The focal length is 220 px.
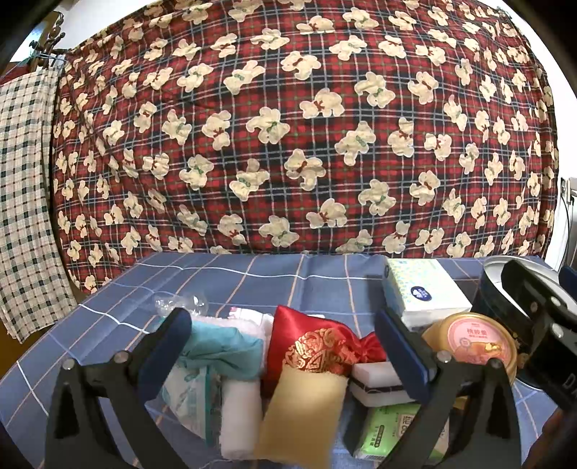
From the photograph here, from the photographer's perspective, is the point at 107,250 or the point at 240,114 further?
the point at 107,250

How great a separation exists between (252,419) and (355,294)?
23.8cm

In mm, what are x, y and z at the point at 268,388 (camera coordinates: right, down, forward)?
(-11, 116, 155)

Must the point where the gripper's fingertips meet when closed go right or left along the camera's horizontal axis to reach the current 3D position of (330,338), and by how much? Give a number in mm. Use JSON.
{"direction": "right", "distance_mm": 38}

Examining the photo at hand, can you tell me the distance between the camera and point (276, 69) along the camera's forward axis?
0.997 ft

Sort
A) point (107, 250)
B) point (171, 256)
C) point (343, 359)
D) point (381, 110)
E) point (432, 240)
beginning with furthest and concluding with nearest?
point (107, 250)
point (171, 256)
point (432, 240)
point (381, 110)
point (343, 359)

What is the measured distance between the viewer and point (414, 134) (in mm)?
321

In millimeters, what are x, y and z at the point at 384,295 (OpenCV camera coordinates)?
(155, 73, 304)

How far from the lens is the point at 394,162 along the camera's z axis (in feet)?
1.14

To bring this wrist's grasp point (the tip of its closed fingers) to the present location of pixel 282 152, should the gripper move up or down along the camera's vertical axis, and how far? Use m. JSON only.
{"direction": "up", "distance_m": 0.201}

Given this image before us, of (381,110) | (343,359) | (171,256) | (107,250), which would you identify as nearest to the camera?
(343,359)

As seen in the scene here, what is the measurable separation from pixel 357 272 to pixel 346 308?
0.11 meters

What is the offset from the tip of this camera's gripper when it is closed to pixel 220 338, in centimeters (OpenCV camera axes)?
(-4.5, 3.3, 1.8)

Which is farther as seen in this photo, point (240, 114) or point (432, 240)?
point (432, 240)

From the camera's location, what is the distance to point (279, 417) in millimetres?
94

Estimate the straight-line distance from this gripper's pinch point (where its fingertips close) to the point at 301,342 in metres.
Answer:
0.04

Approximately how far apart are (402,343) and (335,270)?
313 mm

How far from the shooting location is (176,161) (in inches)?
15.27

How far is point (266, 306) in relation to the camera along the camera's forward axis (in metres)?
0.29

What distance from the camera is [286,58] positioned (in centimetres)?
29.9

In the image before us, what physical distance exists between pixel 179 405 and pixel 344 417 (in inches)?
5.19

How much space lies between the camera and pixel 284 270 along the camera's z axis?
0.39m

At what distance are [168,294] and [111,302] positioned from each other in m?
0.11

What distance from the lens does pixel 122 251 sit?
523 mm

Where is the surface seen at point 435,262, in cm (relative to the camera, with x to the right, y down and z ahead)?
(23.3, 2.3, 27.5)

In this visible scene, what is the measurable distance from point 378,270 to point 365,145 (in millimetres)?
227

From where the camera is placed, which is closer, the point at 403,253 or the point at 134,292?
the point at 134,292
